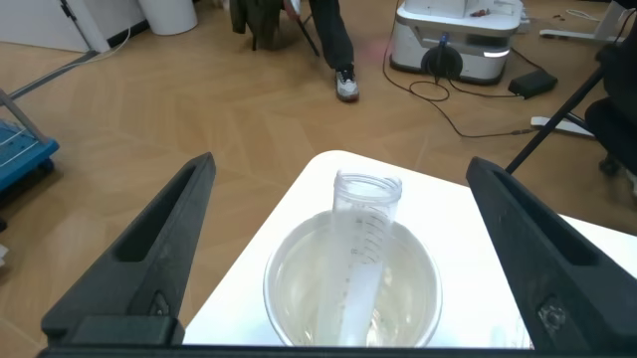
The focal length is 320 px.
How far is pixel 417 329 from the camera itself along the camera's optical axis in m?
0.130

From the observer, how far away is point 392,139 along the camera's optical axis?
1403mm

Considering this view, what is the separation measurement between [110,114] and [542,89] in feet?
7.232

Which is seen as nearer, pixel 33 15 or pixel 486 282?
pixel 486 282

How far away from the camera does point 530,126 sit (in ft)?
4.623

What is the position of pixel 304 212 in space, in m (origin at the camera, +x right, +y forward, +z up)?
(-0.008, 0.274, -0.029)

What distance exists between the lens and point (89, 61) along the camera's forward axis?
2146 mm

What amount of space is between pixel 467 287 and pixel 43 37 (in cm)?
306.8

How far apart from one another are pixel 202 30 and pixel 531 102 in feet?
7.076

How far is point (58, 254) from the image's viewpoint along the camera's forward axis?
1.116 metres

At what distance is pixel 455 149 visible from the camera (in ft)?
4.394

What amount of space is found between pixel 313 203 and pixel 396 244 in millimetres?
128

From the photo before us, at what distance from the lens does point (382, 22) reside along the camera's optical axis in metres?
2.215

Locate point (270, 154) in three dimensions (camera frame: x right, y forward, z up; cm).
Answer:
(-18.5, 139.4, 10.0)

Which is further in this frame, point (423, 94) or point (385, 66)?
point (385, 66)

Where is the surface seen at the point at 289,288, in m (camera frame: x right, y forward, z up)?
(-0.011, 0.149, -0.052)

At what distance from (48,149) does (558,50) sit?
262.5cm

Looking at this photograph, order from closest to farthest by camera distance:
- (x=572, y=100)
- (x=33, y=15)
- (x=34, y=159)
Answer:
(x=572, y=100) → (x=34, y=159) → (x=33, y=15)

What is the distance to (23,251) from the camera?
3.734 ft

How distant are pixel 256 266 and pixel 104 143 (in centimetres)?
161.9

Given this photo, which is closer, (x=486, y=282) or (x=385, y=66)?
(x=486, y=282)

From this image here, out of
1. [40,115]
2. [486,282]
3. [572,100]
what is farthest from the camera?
[40,115]

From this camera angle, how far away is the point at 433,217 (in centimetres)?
26.1
